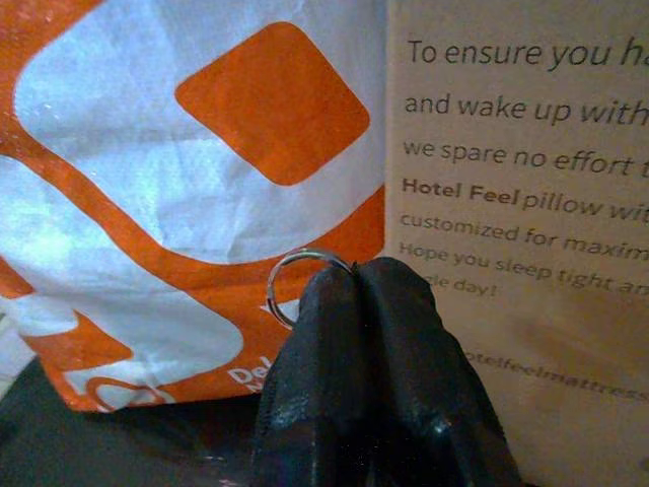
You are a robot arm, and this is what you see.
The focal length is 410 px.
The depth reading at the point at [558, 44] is 96 mm.
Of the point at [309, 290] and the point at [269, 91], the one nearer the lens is the point at [309, 290].
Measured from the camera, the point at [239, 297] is 242 mm away.
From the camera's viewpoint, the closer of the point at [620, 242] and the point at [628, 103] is the point at [628, 103].
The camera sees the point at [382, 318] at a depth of 73 mm.
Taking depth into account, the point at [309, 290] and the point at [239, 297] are 163 mm apart.
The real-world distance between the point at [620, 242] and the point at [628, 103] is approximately 42 mm.
